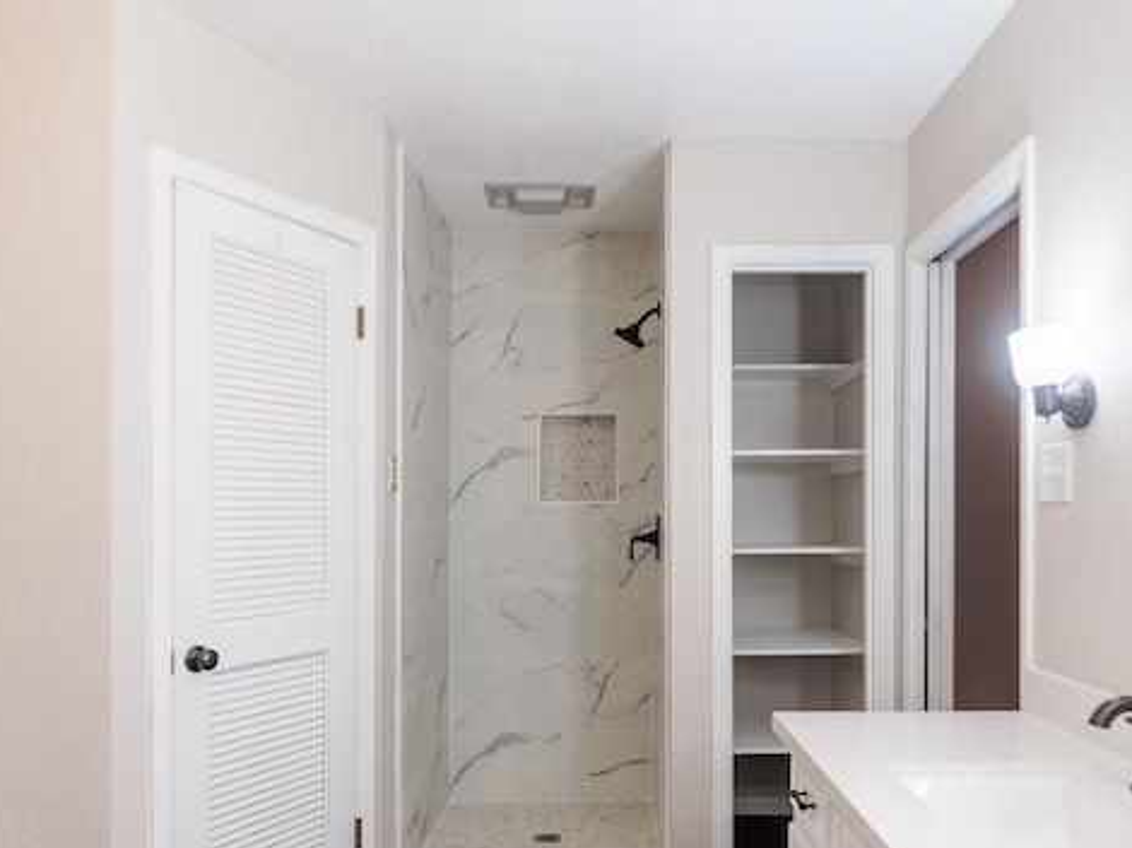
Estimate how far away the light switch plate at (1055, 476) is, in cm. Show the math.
Edge pixels: (1055, 442), (1055, 504)
Actual size ≈ 13.5 cm
Size in pixels = 504 - 442 = 62 px
Focal length ≈ 750 px
Depth = focal length * actual size / size in pixels = 750 * 13.5 / 62 = 163.3 cm
